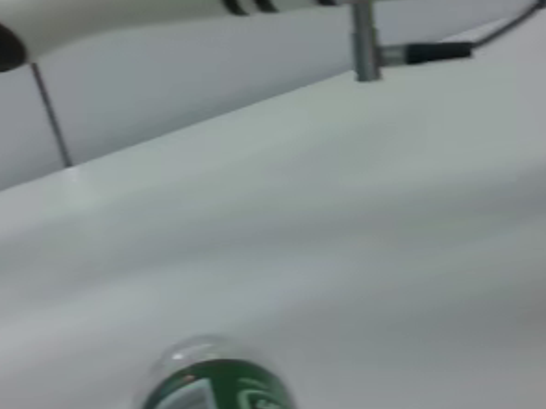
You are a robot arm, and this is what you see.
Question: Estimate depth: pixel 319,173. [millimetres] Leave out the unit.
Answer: 705

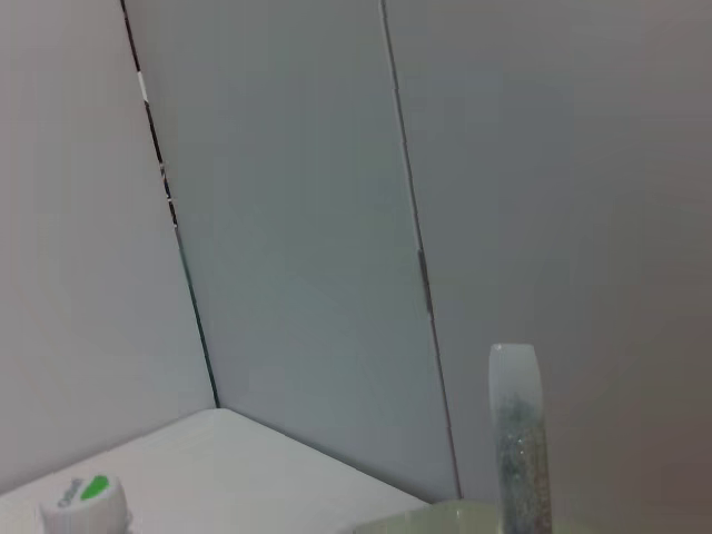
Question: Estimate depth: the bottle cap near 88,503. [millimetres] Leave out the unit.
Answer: 268

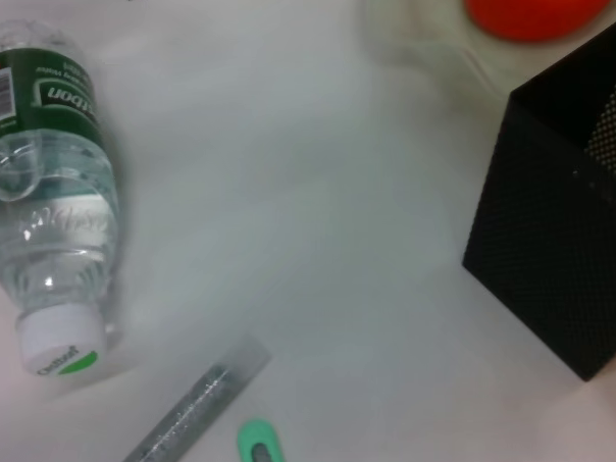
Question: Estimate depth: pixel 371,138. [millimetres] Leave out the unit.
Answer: 322

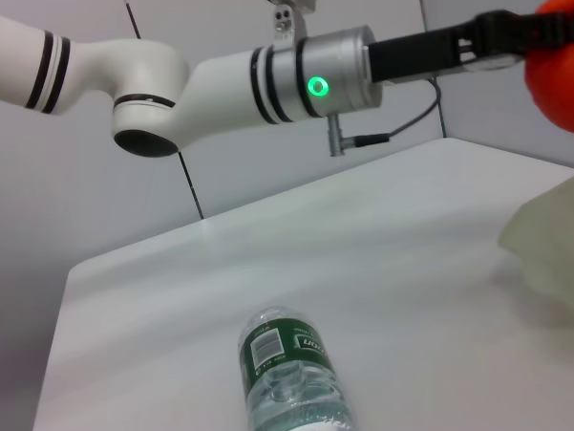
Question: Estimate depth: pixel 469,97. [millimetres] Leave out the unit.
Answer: 811

